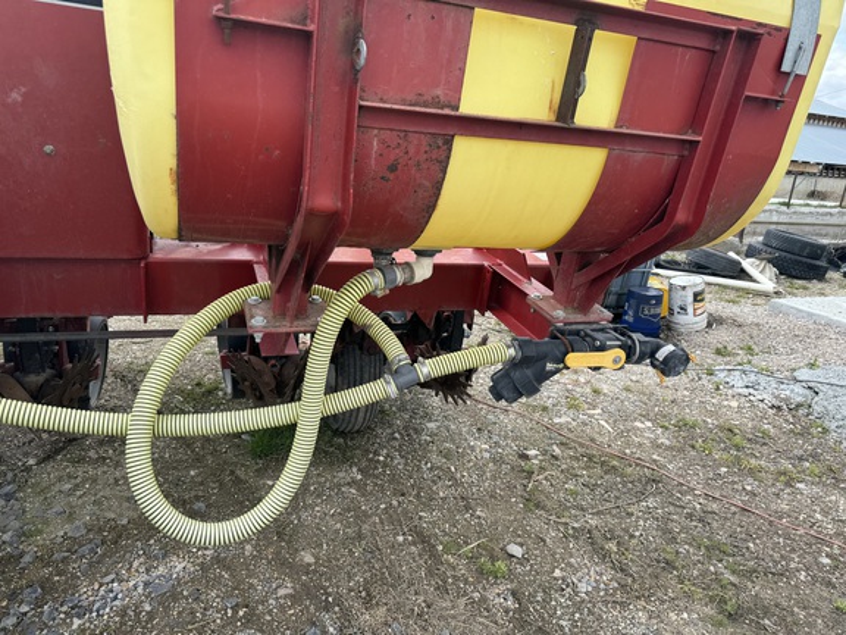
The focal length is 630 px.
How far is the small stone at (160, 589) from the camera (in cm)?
241.2
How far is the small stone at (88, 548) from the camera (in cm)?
257.4
